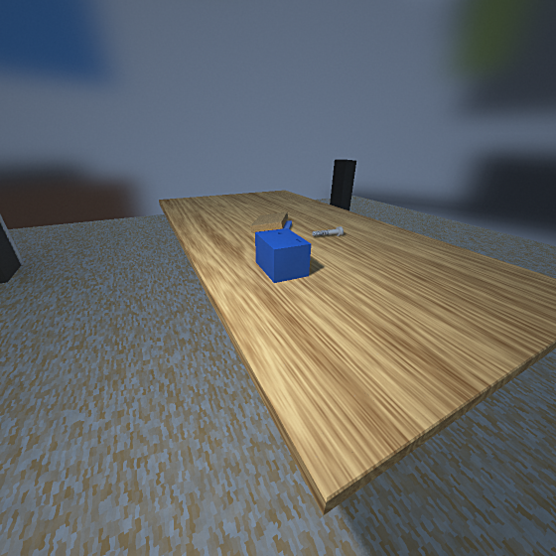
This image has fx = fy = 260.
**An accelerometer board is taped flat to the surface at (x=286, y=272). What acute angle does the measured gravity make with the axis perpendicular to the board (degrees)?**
90°.

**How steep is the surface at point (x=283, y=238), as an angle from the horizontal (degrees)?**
1°.

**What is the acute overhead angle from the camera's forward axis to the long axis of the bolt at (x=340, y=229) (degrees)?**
72°.

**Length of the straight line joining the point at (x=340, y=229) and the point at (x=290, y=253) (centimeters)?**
34.7 centimetres.

